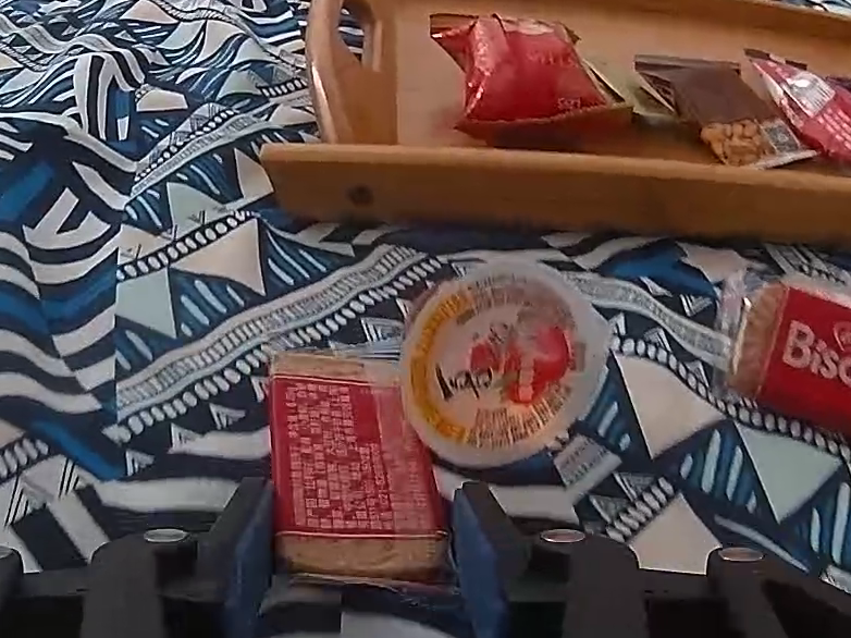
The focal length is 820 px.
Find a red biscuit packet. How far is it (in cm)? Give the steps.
Pixel: (350, 464)
Opposite edges: (271, 472), (431, 464)
Span in the image = √((431 − 271)² + (472 − 464)²) = 160 px
Physical span ≈ 3.0 cm
Distance = focal length × physical span / span in the image = 820 × 3.0 / 160 = 15.4 cm
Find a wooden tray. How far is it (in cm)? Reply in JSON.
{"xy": [691, 213], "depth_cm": 26.0}
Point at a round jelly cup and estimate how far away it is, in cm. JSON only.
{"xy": [503, 371], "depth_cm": 18.1}
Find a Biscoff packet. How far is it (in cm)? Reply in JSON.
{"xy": [846, 366], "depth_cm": 18.9}
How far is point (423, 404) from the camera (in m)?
0.17
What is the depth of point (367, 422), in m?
0.16
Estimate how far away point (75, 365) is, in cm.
20.5
